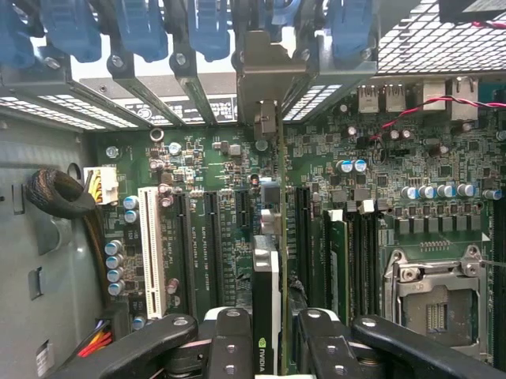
The motherboard at pixel [198, 197] sits 21.3 cm from the camera.
The distance separating the spot at pixel [145, 217] and the blue latches at pixel [143, 32] is roughly 13.4 cm.
Between the CPU socket at pixel [435, 292] and the blue latches at pixel [143, 32], the object deeper in the scene is the CPU socket.
Straight-line distance, the CPU socket at pixel [435, 292] to the motherboard at pixel [198, 197]: 18.1 cm.
For the spot at pixel [310, 239] versus the spot at pixel [264, 103], closer to the camera is the spot at pixel [264, 103].
The direct distance between the spot at pixel [417, 78] and the spot at pixel [310, 239] works out to 11.9 cm.
